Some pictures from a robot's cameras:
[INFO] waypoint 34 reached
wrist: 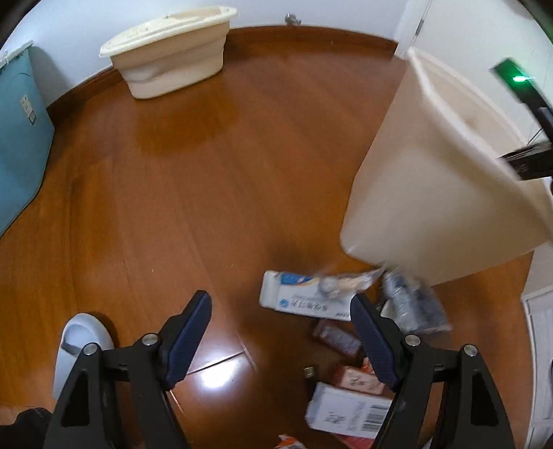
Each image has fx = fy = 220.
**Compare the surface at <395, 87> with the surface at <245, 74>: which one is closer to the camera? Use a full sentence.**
Comparing how far the surface at <395, 87> and the surface at <245, 74> are from the camera, the nearer is the surface at <245, 74>.

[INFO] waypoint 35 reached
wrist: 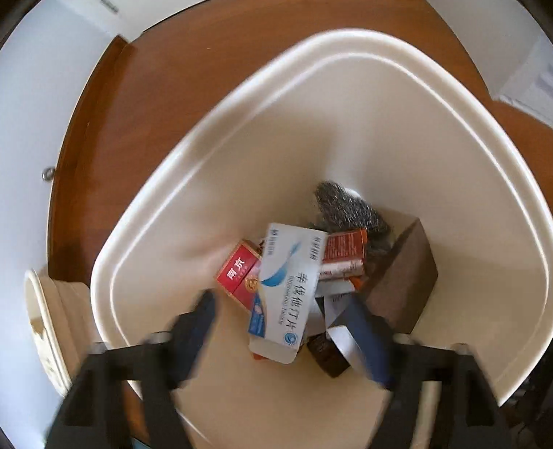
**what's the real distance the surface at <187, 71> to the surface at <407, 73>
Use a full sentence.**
The surface at <187, 71> and the surface at <407, 73> sit about 517 millimeters from each other.

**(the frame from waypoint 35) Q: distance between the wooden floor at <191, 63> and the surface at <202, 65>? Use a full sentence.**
distance from the wooden floor at <191, 63> to the surface at <202, 65> is roughly 48 millimeters

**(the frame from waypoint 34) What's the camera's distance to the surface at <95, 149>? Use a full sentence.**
The distance from the camera to the surface at <95, 149> is 305 millimeters.

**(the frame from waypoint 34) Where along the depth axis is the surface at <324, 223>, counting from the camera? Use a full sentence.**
The surface at <324, 223> lies at roughly 283 millimeters from the camera.

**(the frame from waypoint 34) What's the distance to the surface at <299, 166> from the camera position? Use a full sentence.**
The distance from the camera to the surface at <299, 166> is 323 millimeters.

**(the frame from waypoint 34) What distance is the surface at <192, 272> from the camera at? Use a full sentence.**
In camera coordinates, the surface at <192, 272> has a depth of 235 millimeters.

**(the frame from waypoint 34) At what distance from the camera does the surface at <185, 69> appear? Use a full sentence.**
Measured from the camera, the surface at <185, 69> is 394 millimeters away.

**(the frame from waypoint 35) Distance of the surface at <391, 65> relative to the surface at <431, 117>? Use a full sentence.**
Between the surface at <431, 117> and the surface at <391, 65>, the distance is 44 millimeters.

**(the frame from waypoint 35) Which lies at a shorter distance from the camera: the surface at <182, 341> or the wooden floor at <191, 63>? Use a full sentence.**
Measured from the camera, the closer of the surface at <182, 341> and the wooden floor at <191, 63> is the surface at <182, 341>.

